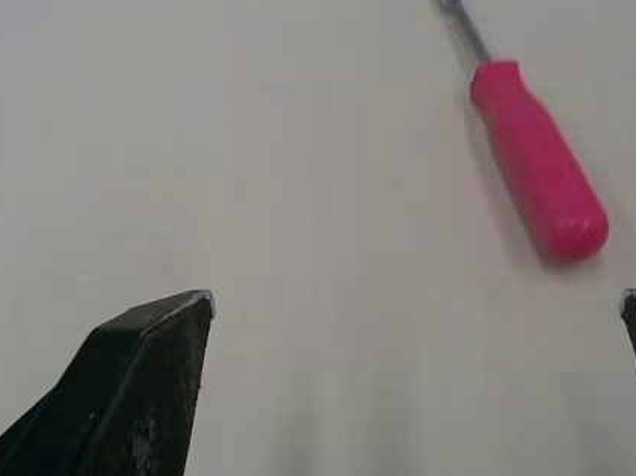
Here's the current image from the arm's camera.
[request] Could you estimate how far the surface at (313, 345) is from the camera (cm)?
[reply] About 17.3 cm from the camera.
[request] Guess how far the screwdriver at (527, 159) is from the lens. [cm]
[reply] Approximately 18.8 cm.
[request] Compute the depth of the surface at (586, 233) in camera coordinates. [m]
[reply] The depth is 0.169 m.
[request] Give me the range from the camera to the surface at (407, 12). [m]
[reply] 0.258 m, roughly.
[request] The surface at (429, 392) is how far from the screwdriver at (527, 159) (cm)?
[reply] Close to 8.2 cm.
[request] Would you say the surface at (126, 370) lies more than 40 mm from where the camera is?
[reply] yes
